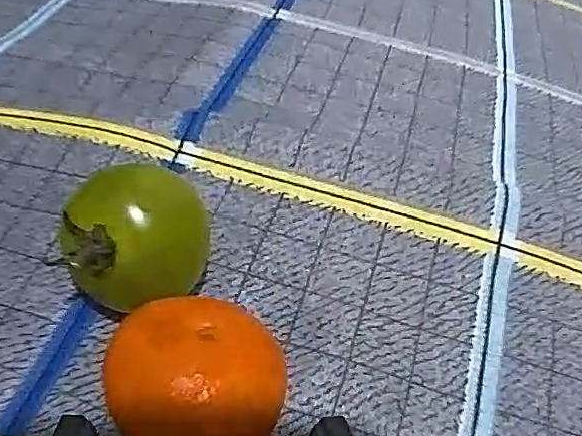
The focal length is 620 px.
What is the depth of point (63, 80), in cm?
22.6
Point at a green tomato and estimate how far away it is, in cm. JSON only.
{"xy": [134, 230], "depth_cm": 13.7}
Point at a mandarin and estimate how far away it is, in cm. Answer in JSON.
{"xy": [196, 379], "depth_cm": 11.5}
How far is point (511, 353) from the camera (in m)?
0.147
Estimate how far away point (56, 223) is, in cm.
17.8
